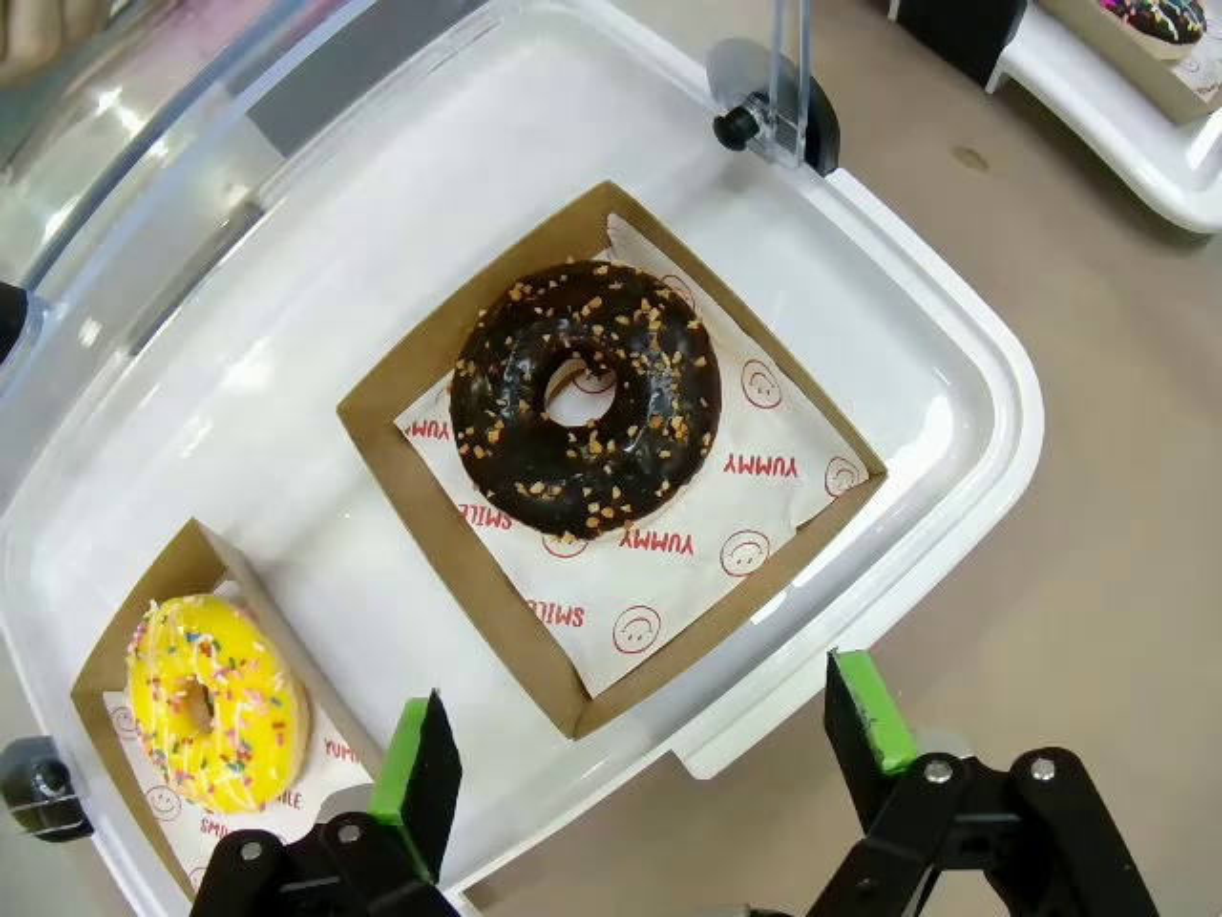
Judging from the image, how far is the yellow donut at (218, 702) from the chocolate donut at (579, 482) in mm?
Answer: Around 164 mm.
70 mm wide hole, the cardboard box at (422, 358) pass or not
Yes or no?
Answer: No.
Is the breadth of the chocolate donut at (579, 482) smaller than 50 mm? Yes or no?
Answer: No.
